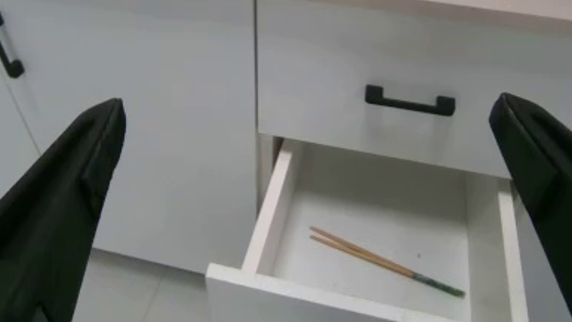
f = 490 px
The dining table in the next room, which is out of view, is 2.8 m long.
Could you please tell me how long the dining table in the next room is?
2.8 m

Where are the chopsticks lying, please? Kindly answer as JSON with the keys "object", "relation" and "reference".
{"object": "chopsticks", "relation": "in", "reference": "open drawer"}

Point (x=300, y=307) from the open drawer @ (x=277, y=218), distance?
18 centimetres.

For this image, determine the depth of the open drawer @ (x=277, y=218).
68 centimetres.

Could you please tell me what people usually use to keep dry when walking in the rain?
An umbrella or raincoat

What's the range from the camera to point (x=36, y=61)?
66 centimetres.

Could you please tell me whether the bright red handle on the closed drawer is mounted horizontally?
The handle on the closed drawer is black rather than red, and it is mounted roughly horizontally.

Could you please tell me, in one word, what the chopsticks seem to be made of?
Wood

